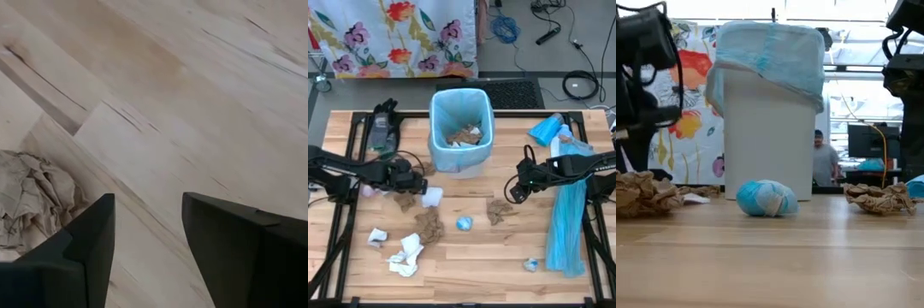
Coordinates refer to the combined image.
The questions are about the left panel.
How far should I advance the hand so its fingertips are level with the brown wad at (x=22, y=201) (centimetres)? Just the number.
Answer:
7.2
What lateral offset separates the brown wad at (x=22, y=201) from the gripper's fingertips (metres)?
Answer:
left 0.080
